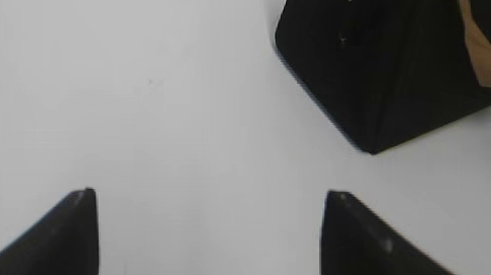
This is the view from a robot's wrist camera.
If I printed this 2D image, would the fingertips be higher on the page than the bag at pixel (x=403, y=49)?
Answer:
no
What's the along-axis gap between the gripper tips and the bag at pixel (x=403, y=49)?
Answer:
0.228 meters
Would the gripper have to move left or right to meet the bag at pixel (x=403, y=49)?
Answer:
right
